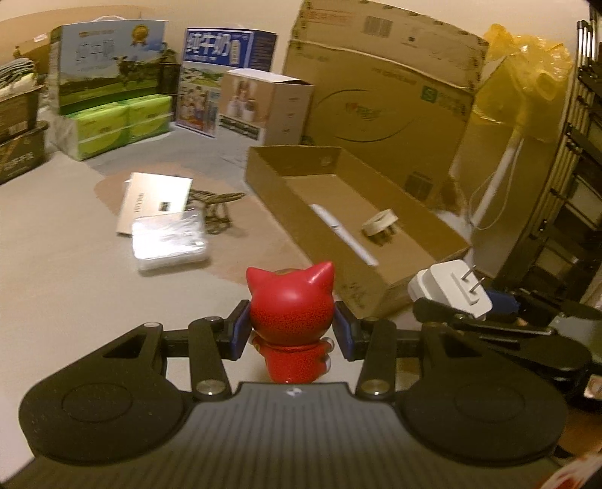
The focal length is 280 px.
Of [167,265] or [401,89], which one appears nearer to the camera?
[167,265]

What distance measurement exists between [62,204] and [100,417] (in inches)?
17.50

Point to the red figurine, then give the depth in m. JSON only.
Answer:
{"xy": [292, 301], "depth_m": 0.129}

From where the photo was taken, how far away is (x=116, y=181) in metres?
0.41

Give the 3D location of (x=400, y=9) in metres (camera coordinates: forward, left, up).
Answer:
(0.376, -0.205, 0.440)

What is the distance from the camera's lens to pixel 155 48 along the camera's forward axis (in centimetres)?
50.1

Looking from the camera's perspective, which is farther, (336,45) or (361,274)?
(336,45)

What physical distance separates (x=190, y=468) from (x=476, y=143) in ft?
3.73

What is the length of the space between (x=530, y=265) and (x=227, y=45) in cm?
123.0

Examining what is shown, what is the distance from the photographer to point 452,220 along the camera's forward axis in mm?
557

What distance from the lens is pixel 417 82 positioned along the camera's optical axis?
0.43m

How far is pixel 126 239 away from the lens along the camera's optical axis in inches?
12.28

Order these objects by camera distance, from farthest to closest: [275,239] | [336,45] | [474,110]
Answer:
[474,110], [336,45], [275,239]

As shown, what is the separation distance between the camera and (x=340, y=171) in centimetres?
57.7

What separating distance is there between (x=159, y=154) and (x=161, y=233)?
1.043 ft

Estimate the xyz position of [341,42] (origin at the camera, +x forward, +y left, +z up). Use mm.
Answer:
(452, -96, 389)

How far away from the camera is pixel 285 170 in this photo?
52.4cm

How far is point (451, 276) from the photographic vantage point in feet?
0.62
